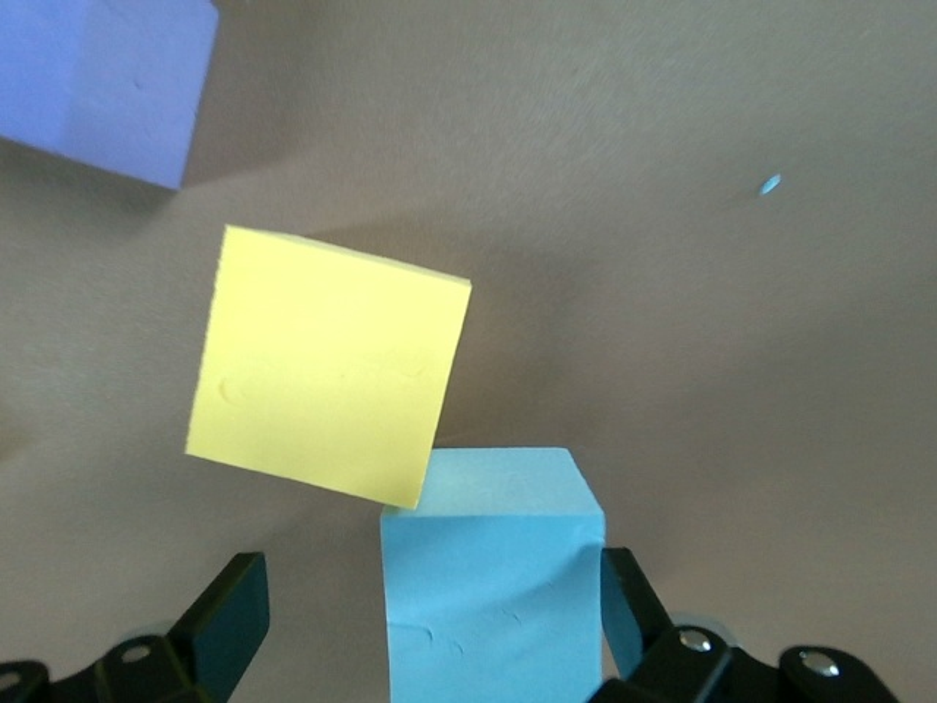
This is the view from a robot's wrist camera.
A vertical line sweeps across the photo from right to left. Which does it reach last, the pale yellow block near (330, 340) or the blue block near (492, 563)? Answer: The pale yellow block
Which direction, as seen by the camera, would carry the pale yellow block near (330, 340) away from the blue block near (492, 563) rather than toward it: left or right? Answer: Left
Rejecting the object shown higher in the frame, which of the blue block near (492, 563) or the pale yellow block near (330, 340) would be chosen? Answer: The blue block
